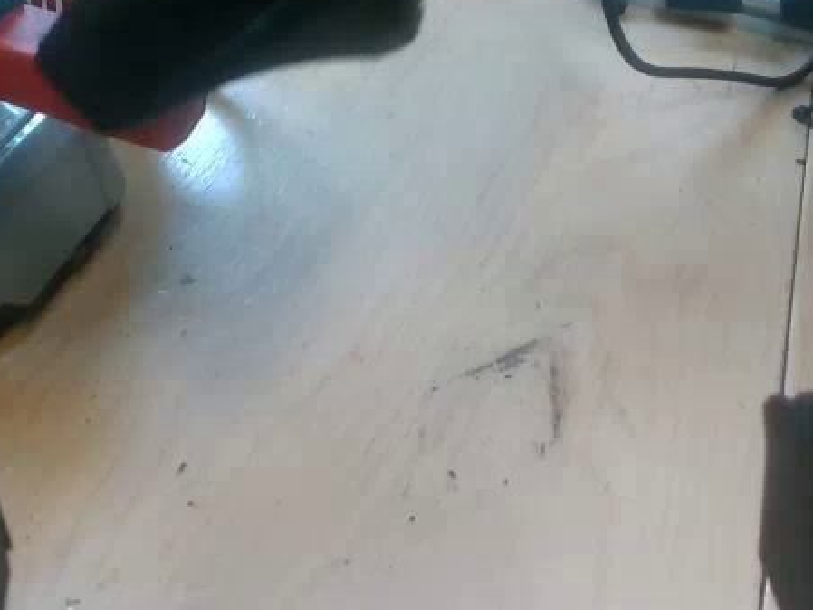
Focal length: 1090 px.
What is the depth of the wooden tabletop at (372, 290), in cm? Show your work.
Real size ≈ 27.2 cm
Edge pixels: (66, 290), (786, 290)
Size in pixels = 786 - 66 = 720 px
Depth = focal length * real size / size in pixels = 1090 * 27.2 / 720 = 41.2 cm
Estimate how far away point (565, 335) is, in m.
0.40
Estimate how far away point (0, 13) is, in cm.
24.8
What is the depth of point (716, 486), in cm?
35.3
